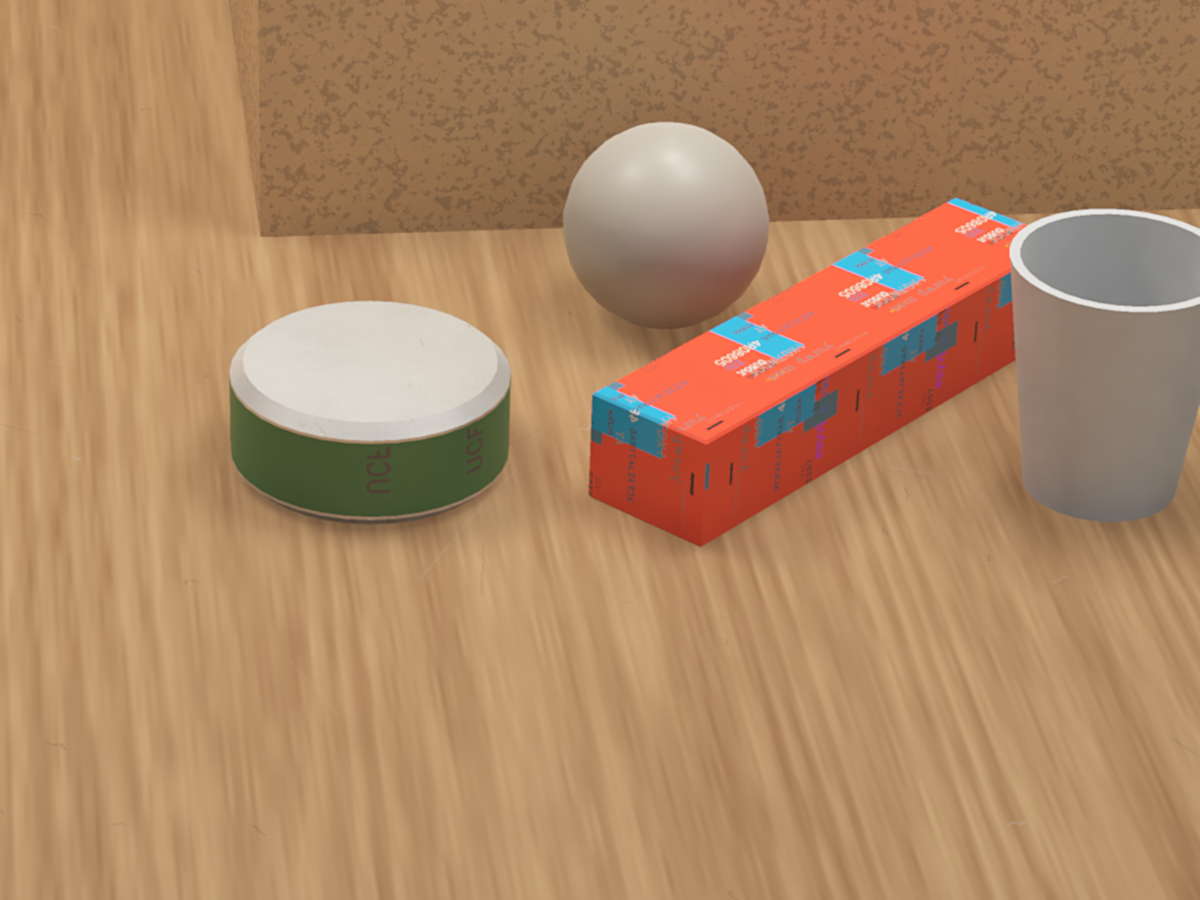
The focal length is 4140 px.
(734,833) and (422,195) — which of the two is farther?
(422,195)

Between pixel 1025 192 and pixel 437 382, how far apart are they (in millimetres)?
280

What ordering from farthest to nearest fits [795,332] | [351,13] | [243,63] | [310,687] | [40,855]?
[243,63]
[351,13]
[795,332]
[310,687]
[40,855]

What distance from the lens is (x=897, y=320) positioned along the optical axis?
128.2 centimetres

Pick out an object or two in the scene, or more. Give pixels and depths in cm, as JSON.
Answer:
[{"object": "ball", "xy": [666, 225], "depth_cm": 130.8}, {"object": "cup", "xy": [1105, 359], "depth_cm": 121.6}]

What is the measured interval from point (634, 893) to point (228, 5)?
23.06 inches

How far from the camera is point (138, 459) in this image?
1.265 metres

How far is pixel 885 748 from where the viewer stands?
44.87 inches

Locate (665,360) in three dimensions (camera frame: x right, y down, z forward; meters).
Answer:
(0.020, -0.027, 1.254)

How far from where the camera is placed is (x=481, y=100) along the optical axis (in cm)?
138.4

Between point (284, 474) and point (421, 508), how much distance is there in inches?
1.65

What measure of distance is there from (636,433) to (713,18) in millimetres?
207

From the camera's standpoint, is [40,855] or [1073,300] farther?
[1073,300]

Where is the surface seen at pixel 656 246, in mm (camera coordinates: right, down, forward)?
(18, -64, 1309)

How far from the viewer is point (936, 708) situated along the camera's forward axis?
115.8 cm

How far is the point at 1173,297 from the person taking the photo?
49.66 inches

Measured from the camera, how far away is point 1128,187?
56.42 inches

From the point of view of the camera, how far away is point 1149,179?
1.433 metres
